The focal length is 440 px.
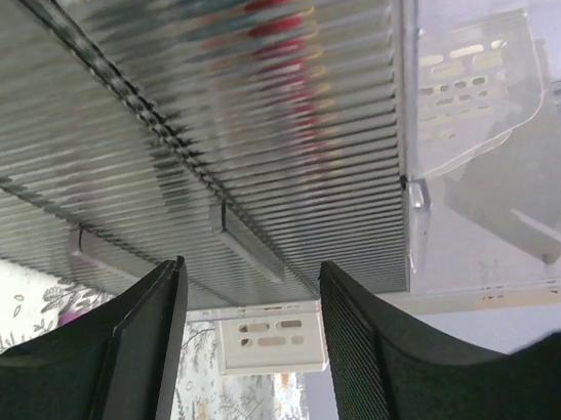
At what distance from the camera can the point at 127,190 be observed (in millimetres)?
117

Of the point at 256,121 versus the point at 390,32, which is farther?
the point at 256,121

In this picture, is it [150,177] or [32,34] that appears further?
[150,177]

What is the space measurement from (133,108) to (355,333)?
6.3cm

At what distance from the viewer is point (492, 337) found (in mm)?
684

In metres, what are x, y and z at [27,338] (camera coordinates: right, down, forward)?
(-0.108, 0.055, 0.180)

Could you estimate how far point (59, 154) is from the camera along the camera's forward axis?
0.098 meters

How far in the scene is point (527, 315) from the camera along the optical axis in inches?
26.81

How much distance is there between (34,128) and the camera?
0.089m

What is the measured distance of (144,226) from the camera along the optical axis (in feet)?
0.471

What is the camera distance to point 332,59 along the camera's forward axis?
0.249ft

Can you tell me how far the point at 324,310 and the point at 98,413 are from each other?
0.248 feet

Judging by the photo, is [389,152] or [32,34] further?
[389,152]

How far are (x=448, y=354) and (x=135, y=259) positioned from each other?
0.132m

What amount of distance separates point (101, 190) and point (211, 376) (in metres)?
0.275

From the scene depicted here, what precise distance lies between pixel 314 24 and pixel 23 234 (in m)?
0.126

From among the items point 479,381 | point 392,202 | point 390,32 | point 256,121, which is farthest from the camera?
point 392,202

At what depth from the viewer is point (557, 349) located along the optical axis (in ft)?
0.117

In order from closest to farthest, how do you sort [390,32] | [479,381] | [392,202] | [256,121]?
[479,381] → [390,32] → [256,121] → [392,202]

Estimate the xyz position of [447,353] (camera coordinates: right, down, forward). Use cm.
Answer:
(2.5, 2.2, 6.8)

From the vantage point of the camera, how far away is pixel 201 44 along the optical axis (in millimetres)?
71

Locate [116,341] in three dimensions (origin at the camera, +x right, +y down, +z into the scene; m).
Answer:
(-0.029, 0.023, 0.076)

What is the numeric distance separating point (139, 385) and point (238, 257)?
0.301ft
